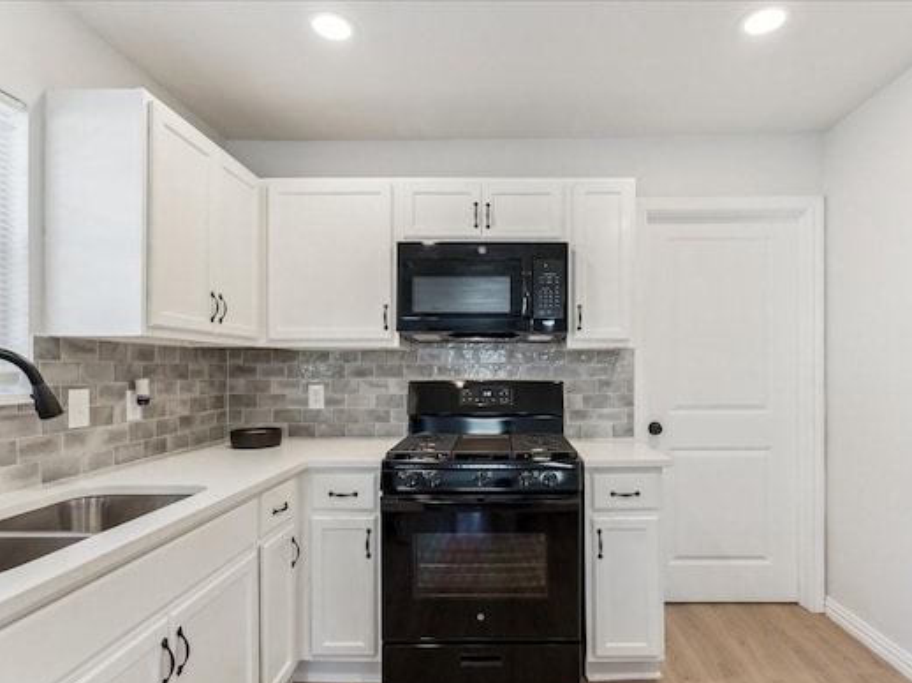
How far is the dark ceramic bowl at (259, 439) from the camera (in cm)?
250.6
